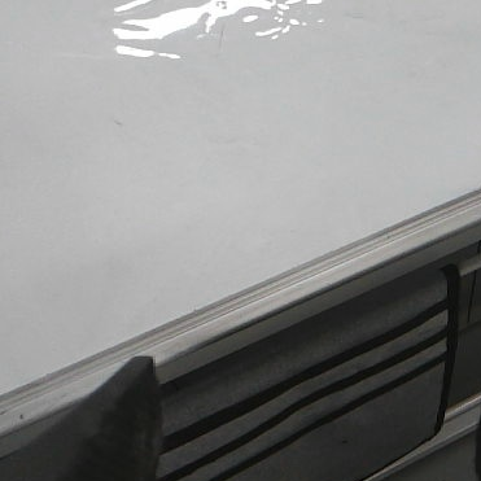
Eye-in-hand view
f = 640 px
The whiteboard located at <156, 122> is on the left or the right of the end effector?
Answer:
left
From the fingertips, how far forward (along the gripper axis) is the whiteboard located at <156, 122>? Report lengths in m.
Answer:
0.206
